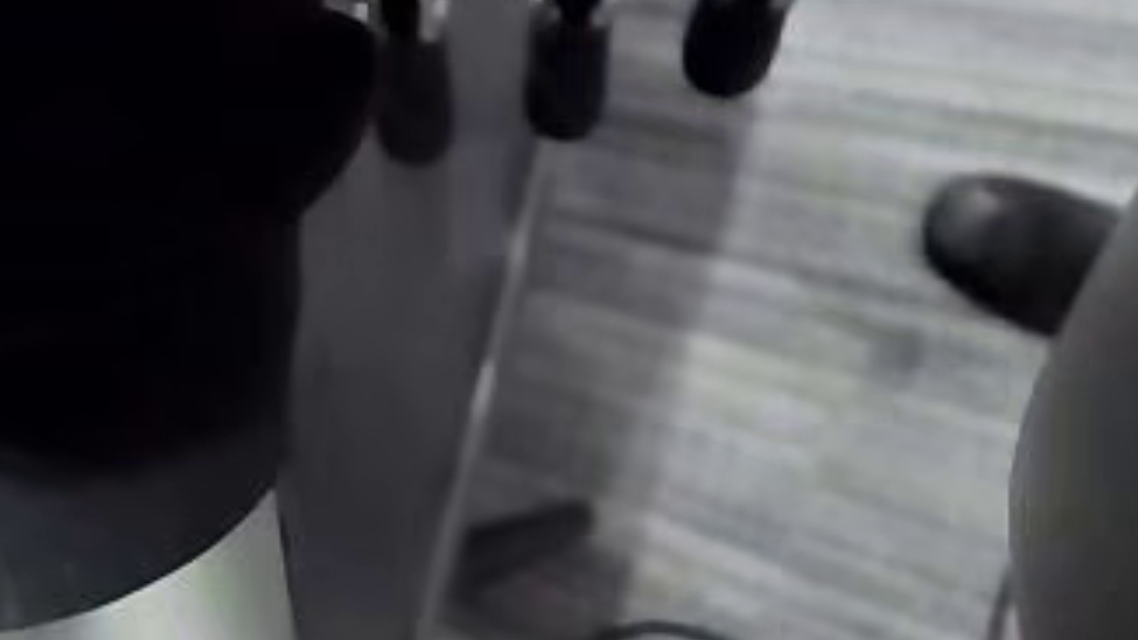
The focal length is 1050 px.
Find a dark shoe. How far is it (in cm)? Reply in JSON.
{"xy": [1013, 246], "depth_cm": 53.3}
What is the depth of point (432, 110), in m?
0.178
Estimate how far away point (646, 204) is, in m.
0.637
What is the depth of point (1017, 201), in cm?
53.9
